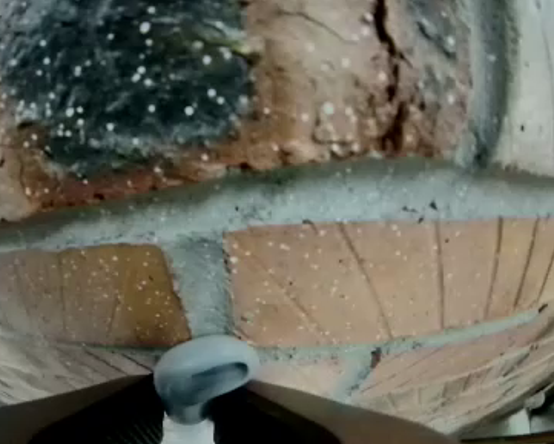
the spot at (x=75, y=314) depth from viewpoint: 0.057 meters
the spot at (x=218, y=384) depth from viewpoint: 0.073 meters
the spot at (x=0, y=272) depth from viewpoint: 0.042 meters
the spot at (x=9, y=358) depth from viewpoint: 0.077 meters
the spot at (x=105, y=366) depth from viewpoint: 0.080 meters
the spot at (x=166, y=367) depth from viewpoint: 0.069 meters
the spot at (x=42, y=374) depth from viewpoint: 0.089 meters
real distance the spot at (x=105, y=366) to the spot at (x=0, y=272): 0.071 meters
